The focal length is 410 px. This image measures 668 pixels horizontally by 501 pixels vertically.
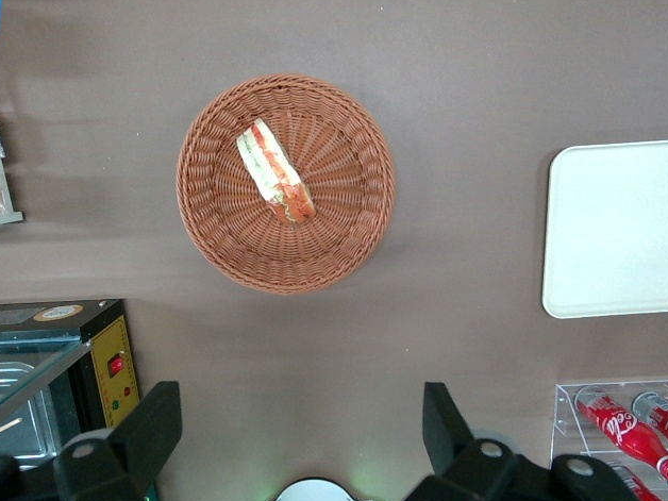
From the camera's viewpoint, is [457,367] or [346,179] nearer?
[346,179]

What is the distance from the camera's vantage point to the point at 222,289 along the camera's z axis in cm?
64.9

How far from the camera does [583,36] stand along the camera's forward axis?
0.567 m

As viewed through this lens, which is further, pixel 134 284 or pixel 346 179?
pixel 134 284

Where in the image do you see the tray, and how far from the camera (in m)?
(616, 229), 0.625 m

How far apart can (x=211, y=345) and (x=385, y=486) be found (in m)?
0.403

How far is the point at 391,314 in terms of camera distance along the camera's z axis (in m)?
0.658

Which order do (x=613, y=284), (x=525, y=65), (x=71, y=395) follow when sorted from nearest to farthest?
(x=71, y=395) < (x=525, y=65) < (x=613, y=284)

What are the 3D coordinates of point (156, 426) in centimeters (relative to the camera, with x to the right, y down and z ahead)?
(-5.5, 5.5, 12.8)

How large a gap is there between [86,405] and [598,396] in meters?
0.774

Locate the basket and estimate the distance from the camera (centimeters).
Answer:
[344, 229], 61.3 centimeters

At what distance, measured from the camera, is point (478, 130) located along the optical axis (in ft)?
1.952

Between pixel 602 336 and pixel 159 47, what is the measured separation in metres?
0.806

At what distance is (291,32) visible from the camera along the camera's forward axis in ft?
1.858

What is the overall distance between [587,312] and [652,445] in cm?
19.5

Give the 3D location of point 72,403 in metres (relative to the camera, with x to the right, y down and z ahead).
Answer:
(-0.345, 0.202, 0.540)

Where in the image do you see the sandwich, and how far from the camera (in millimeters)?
(276,170), 498 millimeters

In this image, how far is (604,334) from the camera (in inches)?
26.16

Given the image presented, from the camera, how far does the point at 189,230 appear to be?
570mm

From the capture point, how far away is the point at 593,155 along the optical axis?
1.971 feet
